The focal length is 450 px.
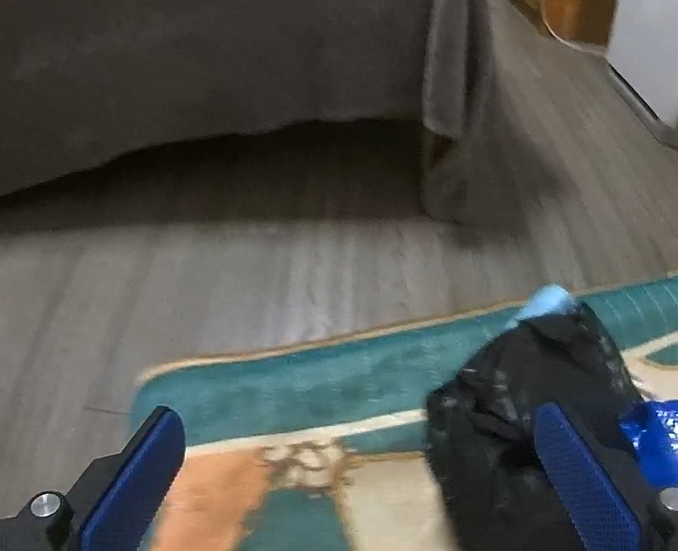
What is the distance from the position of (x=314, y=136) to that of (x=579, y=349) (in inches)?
29.35

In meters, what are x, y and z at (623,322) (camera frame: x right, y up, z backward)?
(0.188, -0.030, -0.254)

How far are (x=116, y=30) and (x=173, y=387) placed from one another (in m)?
0.556

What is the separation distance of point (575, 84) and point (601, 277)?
2.308 feet

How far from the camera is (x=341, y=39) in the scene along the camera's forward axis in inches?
20.69

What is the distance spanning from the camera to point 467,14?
1.554 ft

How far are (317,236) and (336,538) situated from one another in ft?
1.678

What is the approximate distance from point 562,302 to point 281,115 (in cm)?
50.8

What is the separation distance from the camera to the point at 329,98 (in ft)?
1.934

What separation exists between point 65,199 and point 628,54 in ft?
4.541

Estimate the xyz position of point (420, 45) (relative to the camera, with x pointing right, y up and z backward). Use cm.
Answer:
(10.1, 29.6, -51.5)

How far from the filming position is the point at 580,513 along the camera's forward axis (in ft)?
0.254

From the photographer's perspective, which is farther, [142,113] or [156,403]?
[142,113]

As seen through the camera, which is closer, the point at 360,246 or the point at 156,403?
the point at 156,403

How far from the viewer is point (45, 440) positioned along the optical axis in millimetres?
476

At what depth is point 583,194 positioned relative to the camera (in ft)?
2.306

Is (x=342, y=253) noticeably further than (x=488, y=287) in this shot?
Yes

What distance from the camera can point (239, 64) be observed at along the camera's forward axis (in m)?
0.564

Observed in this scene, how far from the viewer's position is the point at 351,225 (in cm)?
68.4

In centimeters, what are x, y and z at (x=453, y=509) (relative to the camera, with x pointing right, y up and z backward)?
(3.9, -8.2, -13.7)

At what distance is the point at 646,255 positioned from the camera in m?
0.601

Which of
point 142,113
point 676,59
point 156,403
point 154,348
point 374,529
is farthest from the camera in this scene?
point 676,59

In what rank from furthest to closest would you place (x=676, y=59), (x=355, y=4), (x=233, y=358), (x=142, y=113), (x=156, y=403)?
(x=676, y=59) → (x=142, y=113) → (x=355, y=4) → (x=233, y=358) → (x=156, y=403)
